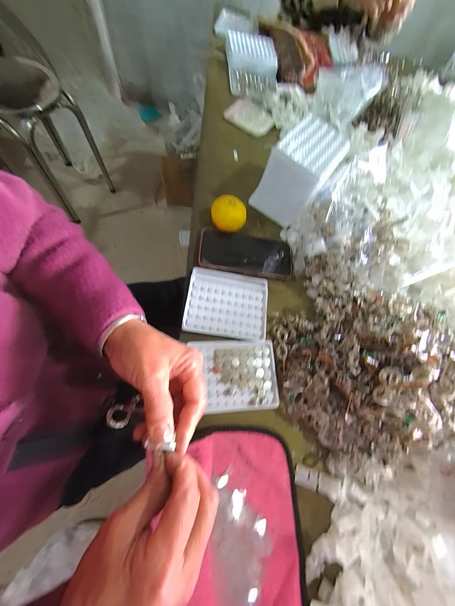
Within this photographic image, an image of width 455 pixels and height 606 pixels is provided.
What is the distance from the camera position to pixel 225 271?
15.12 inches

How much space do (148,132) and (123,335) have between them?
1.760m

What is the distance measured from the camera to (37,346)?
0.870ft

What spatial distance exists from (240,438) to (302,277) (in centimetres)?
28.5

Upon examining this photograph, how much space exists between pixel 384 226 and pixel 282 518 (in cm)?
43.3

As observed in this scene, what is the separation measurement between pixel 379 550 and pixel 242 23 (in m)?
1.167

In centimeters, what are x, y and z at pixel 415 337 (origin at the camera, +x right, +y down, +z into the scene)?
(24.1, 4.4, 28.7)

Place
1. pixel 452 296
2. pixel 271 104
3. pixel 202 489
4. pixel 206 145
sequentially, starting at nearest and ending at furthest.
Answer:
pixel 202 489, pixel 452 296, pixel 206 145, pixel 271 104

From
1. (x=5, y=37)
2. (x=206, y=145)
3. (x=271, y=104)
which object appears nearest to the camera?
(x=206, y=145)

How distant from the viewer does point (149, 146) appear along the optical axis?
137.2 cm

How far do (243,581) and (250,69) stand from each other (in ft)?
3.142

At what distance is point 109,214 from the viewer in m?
1.242

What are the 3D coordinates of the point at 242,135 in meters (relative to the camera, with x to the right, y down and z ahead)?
(0.035, -0.394, 0.531)

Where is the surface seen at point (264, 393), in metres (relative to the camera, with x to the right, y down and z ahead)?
(0.053, 0.131, 0.319)

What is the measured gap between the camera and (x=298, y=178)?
0.341m

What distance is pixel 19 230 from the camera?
0.787 ft

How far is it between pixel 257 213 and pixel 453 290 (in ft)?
1.207

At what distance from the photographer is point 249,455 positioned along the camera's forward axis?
0.299 metres

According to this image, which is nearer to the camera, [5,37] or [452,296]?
[452,296]

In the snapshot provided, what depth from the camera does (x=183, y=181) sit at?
1317 mm

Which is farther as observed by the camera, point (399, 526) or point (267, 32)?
point (267, 32)

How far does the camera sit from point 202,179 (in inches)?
17.47

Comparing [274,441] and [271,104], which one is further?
[271,104]
